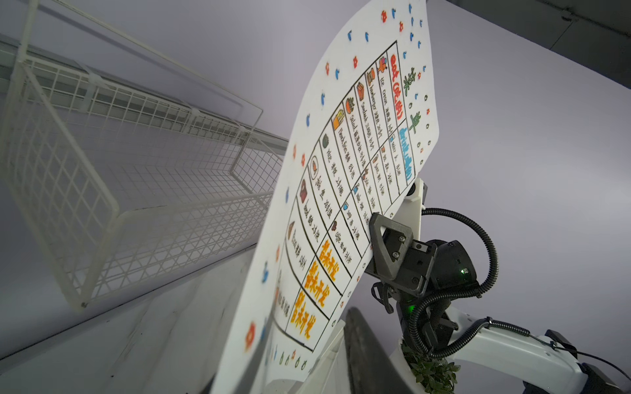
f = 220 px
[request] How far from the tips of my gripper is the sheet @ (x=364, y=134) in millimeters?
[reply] 131 millimeters
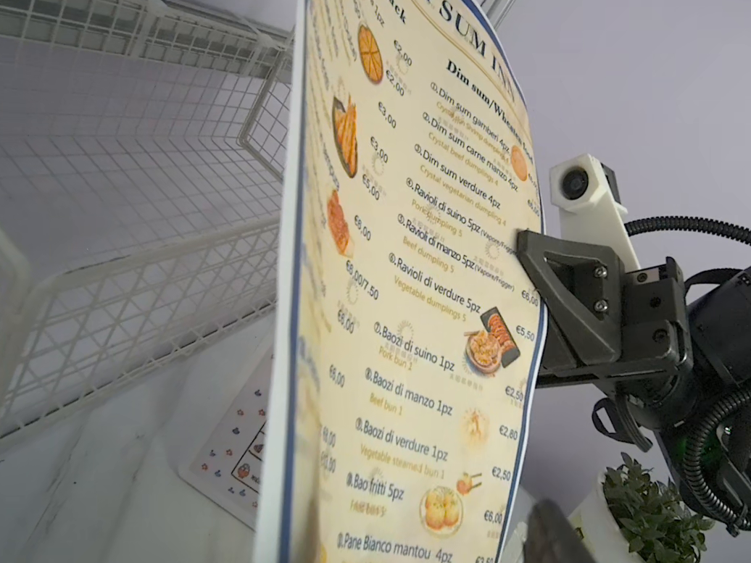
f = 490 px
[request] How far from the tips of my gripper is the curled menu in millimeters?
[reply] 101 millimeters
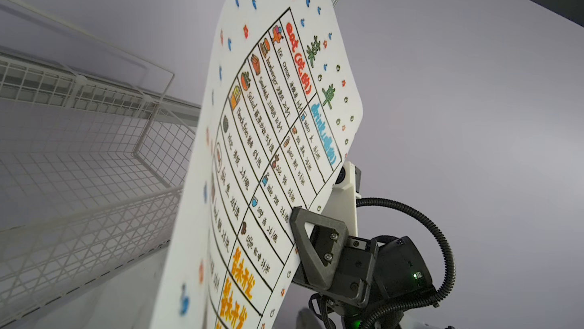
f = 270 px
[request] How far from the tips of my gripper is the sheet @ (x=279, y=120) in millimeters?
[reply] 132 millimeters
